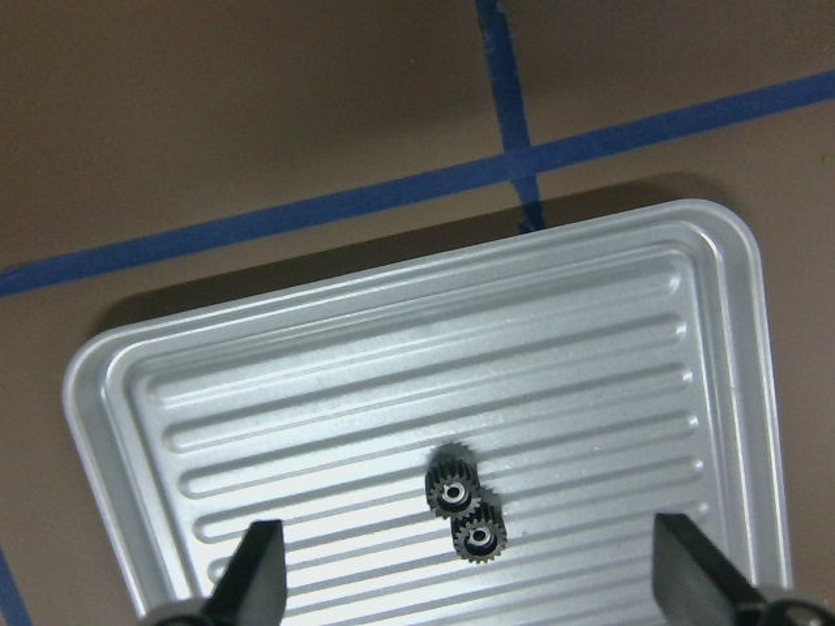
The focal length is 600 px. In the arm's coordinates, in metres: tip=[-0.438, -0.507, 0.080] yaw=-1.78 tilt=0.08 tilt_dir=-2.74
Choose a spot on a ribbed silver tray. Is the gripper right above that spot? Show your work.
Ribbed silver tray: pixel (393, 354)
Where the gripper would land: (442, 428)
Gap right in the picture ~ -0.019 m
Gap up in the picture ~ 0.031 m
Picture right, in the arm's axes = (cos(yaw), sin(yaw)) = (cos(-1.78), sin(-1.78)) = (-0.208, -0.978)
Picture up, in the arm's axes = (-sin(yaw), cos(yaw)) = (0.978, -0.208)
Move = gap right * picture right + gap up * picture up = -0.019 * (-0.208, -0.978) + 0.031 * (0.978, -0.208) = (0.034, 0.012) m
New position = tip + move = (-0.438, -0.507) + (0.034, 0.012) = (-0.404, -0.495) m
Distance to move = sqrt(0.034**2 + 0.012**2) = 0.036 m
Lined up (within 0.02 m)? 0.036 >= 0.02, so no
